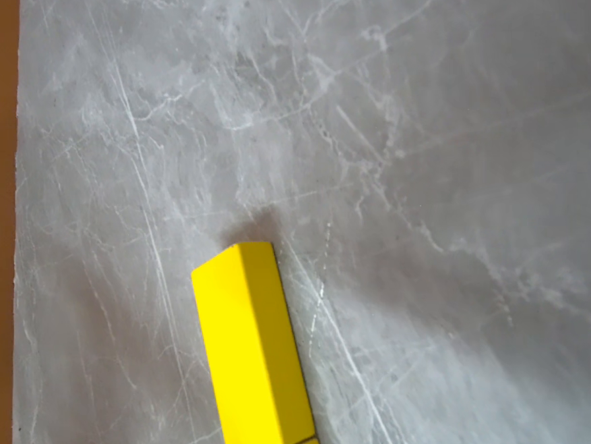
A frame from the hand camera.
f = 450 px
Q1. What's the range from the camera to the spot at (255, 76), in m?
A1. Maybe 0.165 metres.

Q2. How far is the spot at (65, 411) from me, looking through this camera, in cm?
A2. Roughly 30.0 centimetres.

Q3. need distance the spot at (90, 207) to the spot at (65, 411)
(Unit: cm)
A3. Roughly 13.5 centimetres.

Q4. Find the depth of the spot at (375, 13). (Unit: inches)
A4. The camera is 5.1 inches from the spot at (375, 13).

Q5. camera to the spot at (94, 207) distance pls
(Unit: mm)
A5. Looks like 261 millimetres.

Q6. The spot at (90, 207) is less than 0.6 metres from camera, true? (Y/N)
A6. Y.

